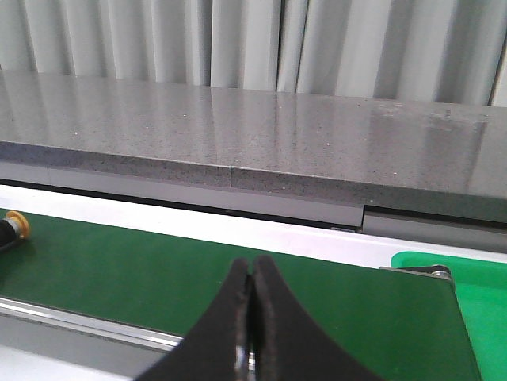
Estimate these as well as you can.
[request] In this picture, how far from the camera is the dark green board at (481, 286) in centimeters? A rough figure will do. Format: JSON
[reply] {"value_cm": 52}
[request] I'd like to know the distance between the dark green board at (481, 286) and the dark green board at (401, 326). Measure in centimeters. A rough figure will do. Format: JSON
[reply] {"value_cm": 23}
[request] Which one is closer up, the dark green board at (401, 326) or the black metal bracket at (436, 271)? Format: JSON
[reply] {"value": "dark green board"}
